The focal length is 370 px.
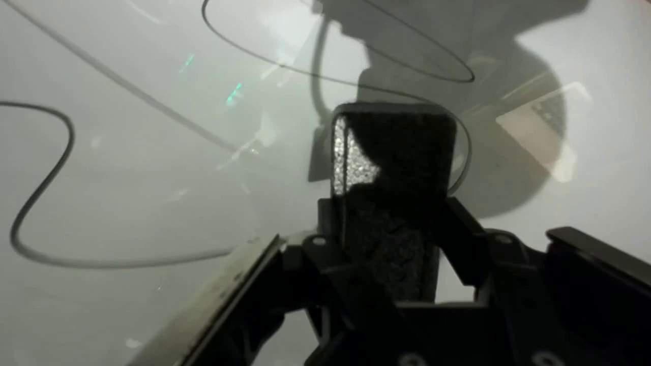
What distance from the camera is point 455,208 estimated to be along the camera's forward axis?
0.153 metres

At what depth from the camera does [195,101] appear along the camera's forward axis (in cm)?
26.7

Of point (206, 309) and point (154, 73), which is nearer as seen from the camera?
point (206, 309)

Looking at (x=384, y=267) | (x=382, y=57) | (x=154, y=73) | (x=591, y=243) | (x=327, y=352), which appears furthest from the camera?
(x=382, y=57)

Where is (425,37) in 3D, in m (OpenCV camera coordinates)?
(0.093, -0.135, 0.344)

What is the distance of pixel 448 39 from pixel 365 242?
26.7 centimetres

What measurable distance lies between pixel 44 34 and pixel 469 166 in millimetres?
342

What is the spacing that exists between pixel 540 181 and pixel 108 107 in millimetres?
382

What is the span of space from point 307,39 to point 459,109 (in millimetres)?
154

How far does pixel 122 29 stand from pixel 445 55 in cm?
26.8

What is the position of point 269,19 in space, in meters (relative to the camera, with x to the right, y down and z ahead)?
(-0.043, -0.129, 0.293)

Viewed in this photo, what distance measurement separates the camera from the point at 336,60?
0.311 meters

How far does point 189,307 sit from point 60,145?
20.1cm

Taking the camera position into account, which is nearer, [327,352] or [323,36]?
[327,352]

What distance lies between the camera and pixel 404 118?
0.153 metres

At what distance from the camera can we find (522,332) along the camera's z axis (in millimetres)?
76

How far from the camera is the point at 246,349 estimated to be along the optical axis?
0.323 ft

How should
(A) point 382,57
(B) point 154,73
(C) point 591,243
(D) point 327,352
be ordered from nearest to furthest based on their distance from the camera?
(D) point 327,352 < (C) point 591,243 < (B) point 154,73 < (A) point 382,57

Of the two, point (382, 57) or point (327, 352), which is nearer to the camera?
point (327, 352)

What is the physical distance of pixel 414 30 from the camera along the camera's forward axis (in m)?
0.340

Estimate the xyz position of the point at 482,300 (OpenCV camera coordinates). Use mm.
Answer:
(47, 35, 112)

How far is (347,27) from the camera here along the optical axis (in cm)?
31.9

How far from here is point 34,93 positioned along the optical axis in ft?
0.757
